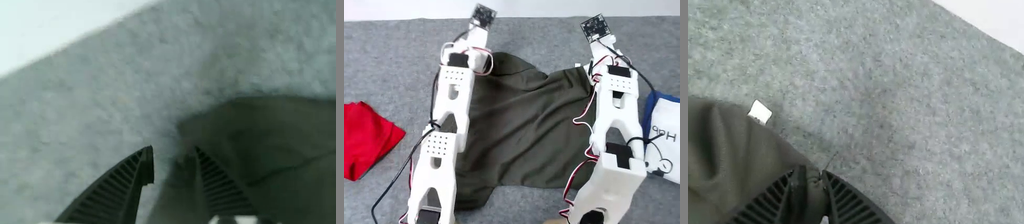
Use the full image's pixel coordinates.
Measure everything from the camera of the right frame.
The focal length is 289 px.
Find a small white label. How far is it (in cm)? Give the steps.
Position in the image: (760, 112)
Endpoints: (751, 107), (769, 119)
Apparent span = √((769 - 751)² + (119 - 107)²) = 22 px
Physical span ≈ 1.4 cm
Distance from the camera = focal length · physical span / apparent span = 289 · 1.4 / 22 = 18.4 cm
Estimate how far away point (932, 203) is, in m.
0.232
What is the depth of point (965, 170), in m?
0.251
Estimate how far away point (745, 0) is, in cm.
20.2
